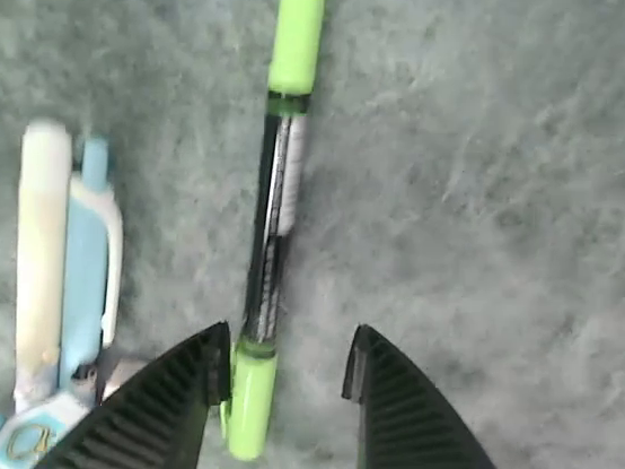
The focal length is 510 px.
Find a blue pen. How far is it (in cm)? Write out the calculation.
Location: (95, 235)
Endpoints: (64, 270), (120, 273)
Span in the image = √((120 − 64)² + (273 − 270)²) = 56 px
Real span ≈ 1.5 cm
Distance from the camera = focal length × real span / span in the image = 510 × 1.5 / 56 = 13.7 cm
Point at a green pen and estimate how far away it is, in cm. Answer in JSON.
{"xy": [245, 414], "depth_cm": 15.2}
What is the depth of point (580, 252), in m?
0.139
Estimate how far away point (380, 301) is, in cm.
14.7
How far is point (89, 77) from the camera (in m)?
0.125
